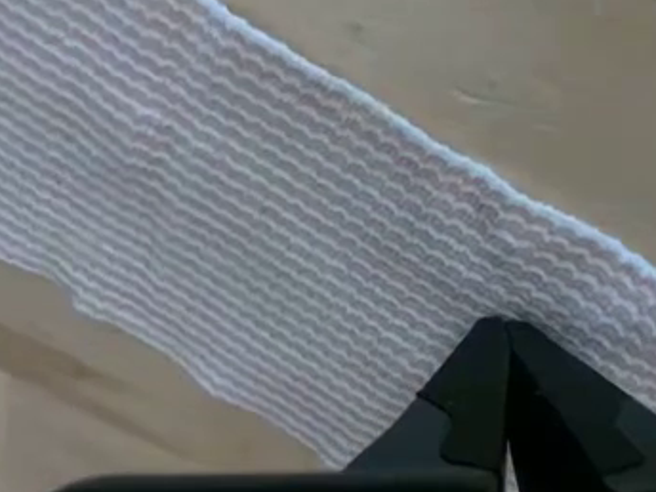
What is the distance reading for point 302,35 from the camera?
0.101 m

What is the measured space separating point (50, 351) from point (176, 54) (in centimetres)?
8.3

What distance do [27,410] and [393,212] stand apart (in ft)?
0.389

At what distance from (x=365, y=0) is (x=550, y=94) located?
0.104 feet

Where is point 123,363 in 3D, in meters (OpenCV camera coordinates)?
(-0.045, 0.026, 0.150)

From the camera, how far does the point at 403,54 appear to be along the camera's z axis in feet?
0.312

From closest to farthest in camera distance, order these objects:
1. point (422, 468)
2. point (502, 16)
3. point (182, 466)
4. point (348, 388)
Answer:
point (422, 468) < point (502, 16) < point (348, 388) < point (182, 466)

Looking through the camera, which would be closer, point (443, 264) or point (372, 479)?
point (372, 479)

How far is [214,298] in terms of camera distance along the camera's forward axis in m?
0.129

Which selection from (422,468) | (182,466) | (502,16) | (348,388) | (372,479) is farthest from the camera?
(182,466)

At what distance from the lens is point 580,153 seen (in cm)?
8.9

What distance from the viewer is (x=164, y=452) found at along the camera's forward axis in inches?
6.17

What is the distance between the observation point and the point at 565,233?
9.2 cm

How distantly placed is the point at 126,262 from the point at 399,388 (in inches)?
2.43

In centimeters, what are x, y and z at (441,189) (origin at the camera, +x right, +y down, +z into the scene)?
(1.9, -0.9, 9.9)

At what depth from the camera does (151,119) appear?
119mm

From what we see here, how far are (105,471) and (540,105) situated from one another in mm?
142

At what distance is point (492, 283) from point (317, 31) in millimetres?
50

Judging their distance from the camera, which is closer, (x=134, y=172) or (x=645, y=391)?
(x=645, y=391)

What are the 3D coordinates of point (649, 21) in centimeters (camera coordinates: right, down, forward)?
(4.4, -3.1, 7.8)

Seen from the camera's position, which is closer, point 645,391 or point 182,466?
point 645,391

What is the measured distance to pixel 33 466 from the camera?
0.594 ft

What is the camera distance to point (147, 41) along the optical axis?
0.114 metres
